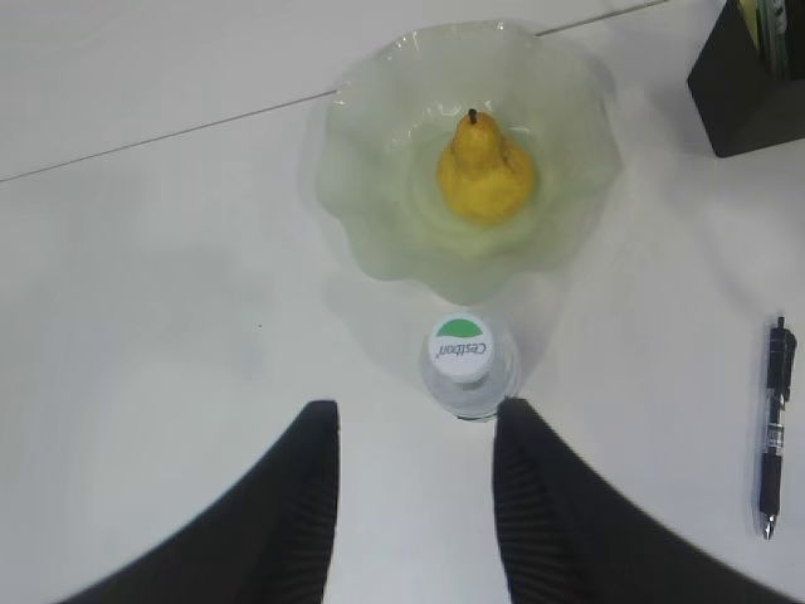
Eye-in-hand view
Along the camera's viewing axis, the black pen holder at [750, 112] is 16 inches out.
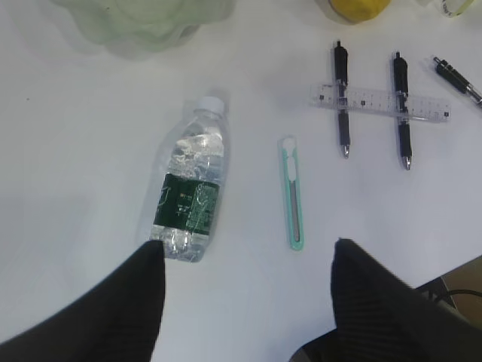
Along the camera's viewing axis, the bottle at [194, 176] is 15 inches out.
